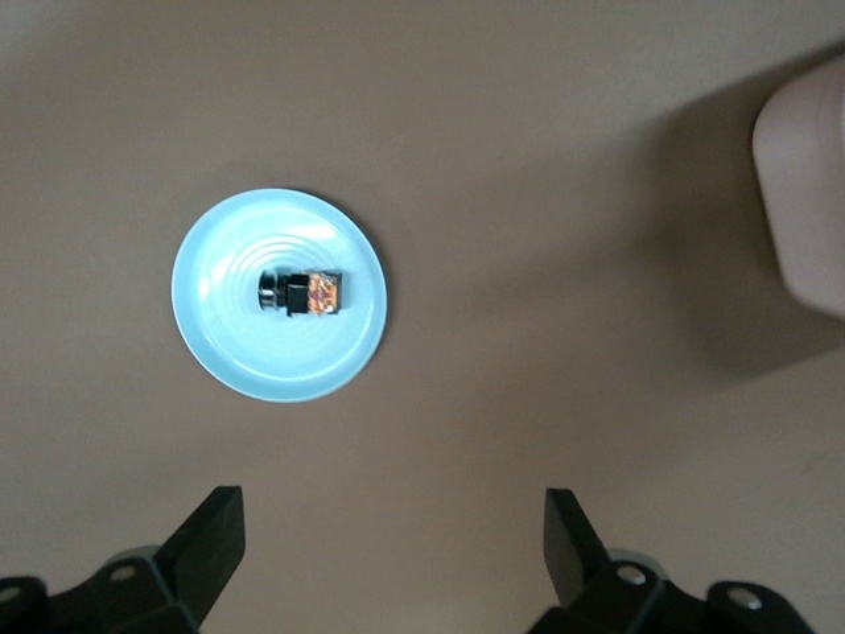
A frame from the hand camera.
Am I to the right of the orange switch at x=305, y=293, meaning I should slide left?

Yep.

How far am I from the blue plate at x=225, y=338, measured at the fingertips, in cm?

34 centimetres.

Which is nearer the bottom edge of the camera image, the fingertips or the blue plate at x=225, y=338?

The fingertips.

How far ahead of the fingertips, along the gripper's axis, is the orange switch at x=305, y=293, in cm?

27 centimetres.

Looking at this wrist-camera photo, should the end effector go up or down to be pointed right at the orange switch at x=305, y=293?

Up.

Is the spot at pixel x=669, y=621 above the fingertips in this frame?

Nope.

